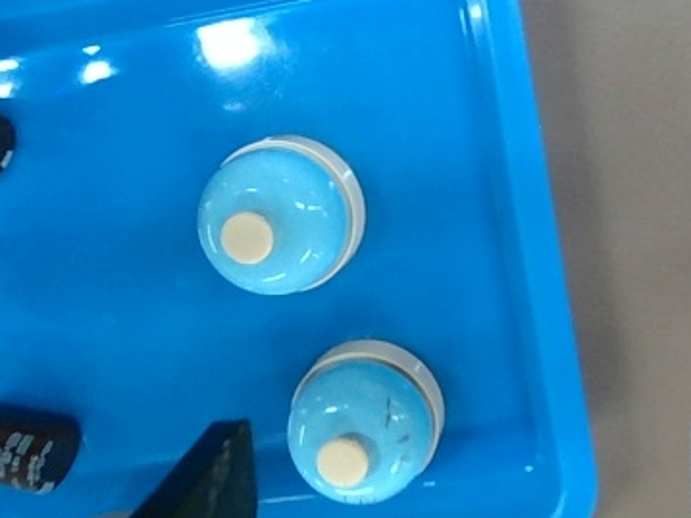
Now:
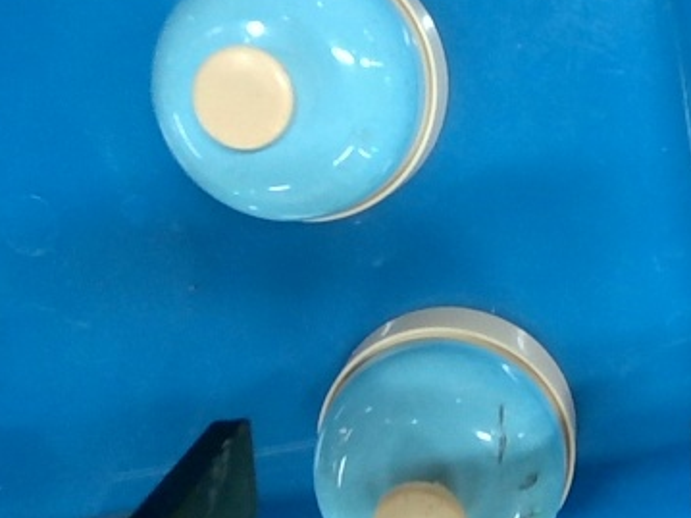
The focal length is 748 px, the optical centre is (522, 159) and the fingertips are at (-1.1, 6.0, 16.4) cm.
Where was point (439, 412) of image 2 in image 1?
[354, 401]
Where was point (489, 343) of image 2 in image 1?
[384, 361]
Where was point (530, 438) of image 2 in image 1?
[404, 414]
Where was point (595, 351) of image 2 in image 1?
[451, 362]
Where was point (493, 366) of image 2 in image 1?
[385, 374]
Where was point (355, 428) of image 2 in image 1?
[309, 410]
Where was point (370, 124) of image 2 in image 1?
[317, 239]
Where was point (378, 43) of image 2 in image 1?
[318, 196]
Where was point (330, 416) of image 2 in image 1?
[297, 403]
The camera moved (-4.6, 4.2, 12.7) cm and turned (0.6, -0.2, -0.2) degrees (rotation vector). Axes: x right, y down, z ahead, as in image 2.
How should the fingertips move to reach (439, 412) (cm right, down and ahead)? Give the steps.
Match in image 1: (354, 401)
Lens distortion: small
Corrected for the turn = (354, 401) rotated by (-0.6, 0.2, 0.2) degrees = (355, 409)
Parallax in x = 355 - 439 = -84 px
Pixels from centre = 355 - 522 = -167 px
Depth = (focal length * move right - pixels from centre * move ahead) / parallax = (748 * (-4.6) - (-167) * 12.7) / (-84) = (-3440.8 - (-2120.9)) / (-84) = -1319.9 / (-84) = 15.7 cm
Right of the camera = (x - centre x) * depth / focal length = (439 - 522) * 15.7 / 748 = -1.7 cm
Down from the camera = (y - centre y) * depth / focal length = (412 - 159) * 15.7 / 748 = 5.3 cm
Offset = (right, down, depth) - fingertips = (-1.7, 5.3, 15.7) - (-1.1, 6.0, 16.4) = (-0.6, -0.7, -0.7) cm
Between the fingers? yes
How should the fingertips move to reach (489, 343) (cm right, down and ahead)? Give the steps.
Match in image 1: (384, 361)
Lens distortion: small
Corrected for the turn = (384, 361) rotated by (-0.6, 0.2, 0.2) degrees = (386, 369)
Parallax in x = 386 - 489 = -103 px
Pixels from centre = 386 - 522 = -136 px
Depth = (focal length * move right - pixels from centre * move ahead) / parallax = (748 * (-4.6) - (-136) * 12.7) / (-103) = (-3440.8 - (-1727.2)) / (-103) = -1713.6 / (-103) = 16.6 cm
Right of the camera = (x - centre x) * depth / focal length = (489 - 522) * 16.6 / 748 = -0.7 cm
Down from the camera = (y - centre y) * depth / focal length = (343 - 159) * 16.6 / 748 = 4.1 cm
Offset = (right, down, depth) - fingertips = (-0.7, 4.1, 16.6) - (-1.1, 6.0, 16.4) = (0.4, -1.9, 0.2) cm
Between the fingers? no
